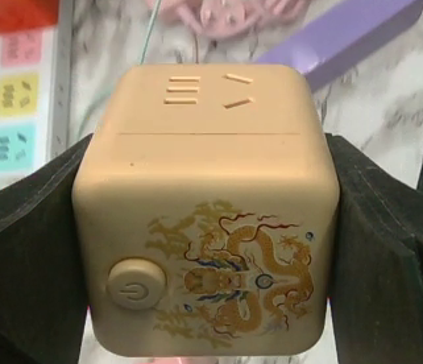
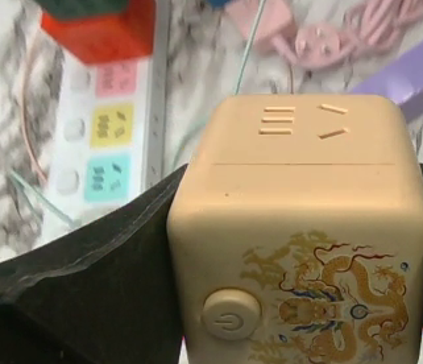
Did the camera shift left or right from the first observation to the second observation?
left
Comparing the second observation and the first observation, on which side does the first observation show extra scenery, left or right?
right
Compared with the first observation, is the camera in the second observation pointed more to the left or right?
left
